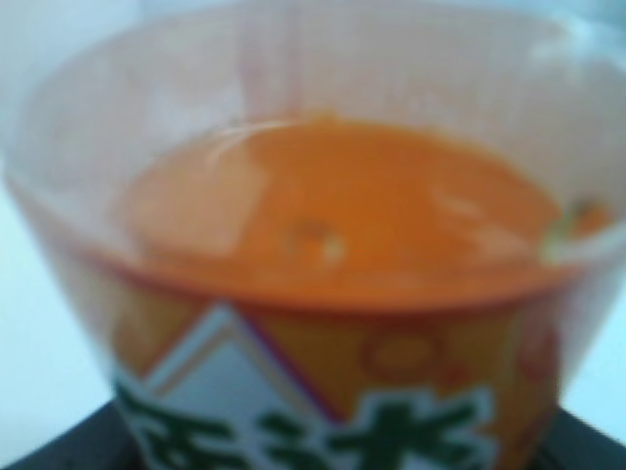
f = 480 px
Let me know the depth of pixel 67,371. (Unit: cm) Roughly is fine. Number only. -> 20
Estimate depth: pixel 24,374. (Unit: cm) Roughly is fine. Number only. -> 20
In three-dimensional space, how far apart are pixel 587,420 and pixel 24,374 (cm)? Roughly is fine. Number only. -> 22
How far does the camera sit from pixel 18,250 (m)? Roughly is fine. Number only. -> 0.25
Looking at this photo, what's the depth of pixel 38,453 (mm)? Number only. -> 70
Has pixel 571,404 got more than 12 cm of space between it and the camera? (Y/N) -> Y.
